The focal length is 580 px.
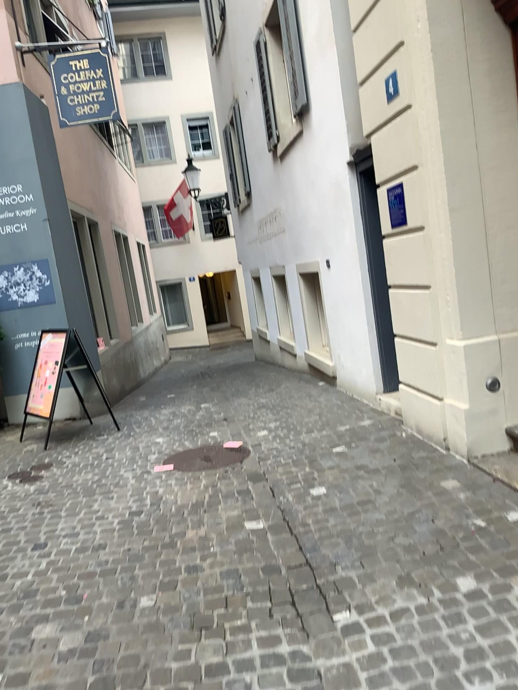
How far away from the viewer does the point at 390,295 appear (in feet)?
14.3

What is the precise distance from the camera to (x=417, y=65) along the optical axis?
3.43 m

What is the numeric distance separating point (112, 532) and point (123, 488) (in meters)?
0.73

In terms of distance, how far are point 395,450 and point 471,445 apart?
0.55 metres

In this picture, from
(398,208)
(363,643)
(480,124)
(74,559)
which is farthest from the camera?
(398,208)

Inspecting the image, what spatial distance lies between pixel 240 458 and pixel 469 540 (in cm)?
208

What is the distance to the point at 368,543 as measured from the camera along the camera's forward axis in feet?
9.42

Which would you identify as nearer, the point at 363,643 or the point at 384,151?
the point at 363,643

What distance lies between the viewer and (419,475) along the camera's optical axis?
3.55 meters

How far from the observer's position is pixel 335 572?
2658 mm

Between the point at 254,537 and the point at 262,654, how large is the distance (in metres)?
0.93

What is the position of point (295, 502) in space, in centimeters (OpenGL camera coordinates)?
(22, -94, -349)

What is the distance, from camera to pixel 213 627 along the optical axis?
7.78 feet

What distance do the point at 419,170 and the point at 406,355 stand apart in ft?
4.31

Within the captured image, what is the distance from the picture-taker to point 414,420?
13.9ft

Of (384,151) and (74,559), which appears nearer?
(74,559)

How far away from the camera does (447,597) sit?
7.76 ft

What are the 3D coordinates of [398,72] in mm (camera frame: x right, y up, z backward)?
(879, 1717, -3633)

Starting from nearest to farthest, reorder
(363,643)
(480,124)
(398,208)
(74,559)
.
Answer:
(363,643), (74,559), (480,124), (398,208)

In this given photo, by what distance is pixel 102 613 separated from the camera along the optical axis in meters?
2.54

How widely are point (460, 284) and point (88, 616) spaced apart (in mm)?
2691

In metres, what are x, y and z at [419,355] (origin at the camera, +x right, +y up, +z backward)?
(1.10, -0.07, -3.97)
